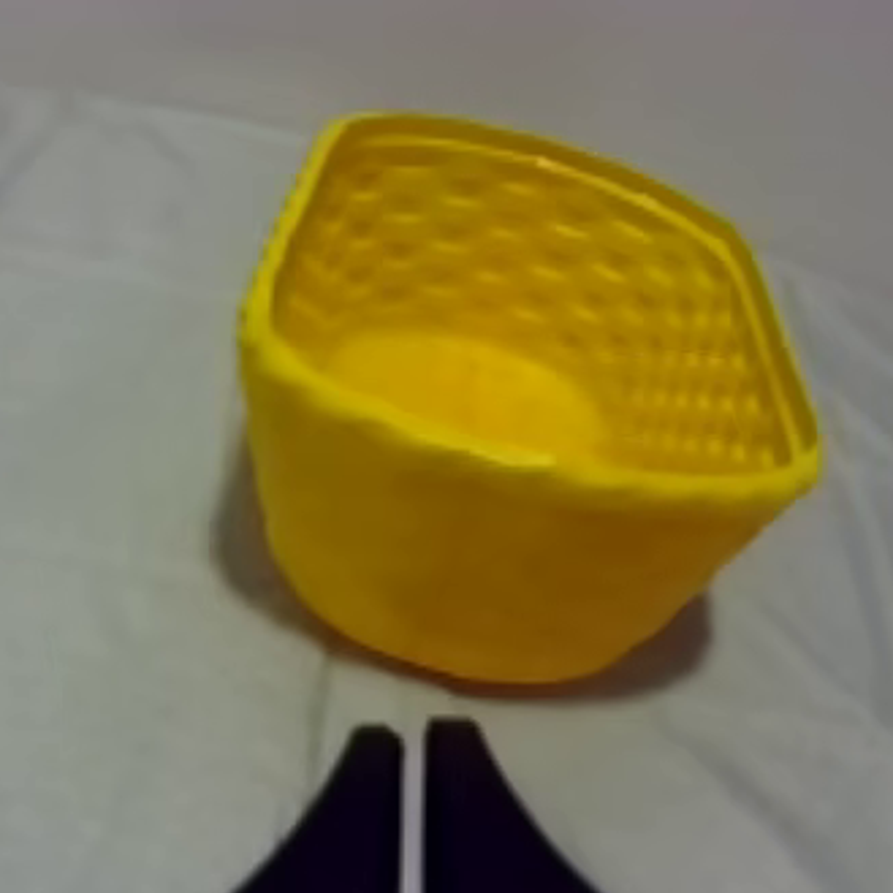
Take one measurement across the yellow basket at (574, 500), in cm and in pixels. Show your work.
True span ≈ 16.2 cm
Opposite edges: (242, 322), (788, 504)
Apparent span = √((788 - 242)² + (504 - 322)²) = 576 px
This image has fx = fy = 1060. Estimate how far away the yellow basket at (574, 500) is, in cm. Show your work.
Distance = focal length × true span / apparent span = 1060 × 16.2 / 576 = 29.8 cm
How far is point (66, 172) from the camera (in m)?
0.525
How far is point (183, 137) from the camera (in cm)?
58.1
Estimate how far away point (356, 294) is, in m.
0.452
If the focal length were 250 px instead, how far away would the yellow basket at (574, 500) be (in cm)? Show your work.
Distance = focal length × true span / apparent span = 250 × 16.2 / 576 = 7.0 cm
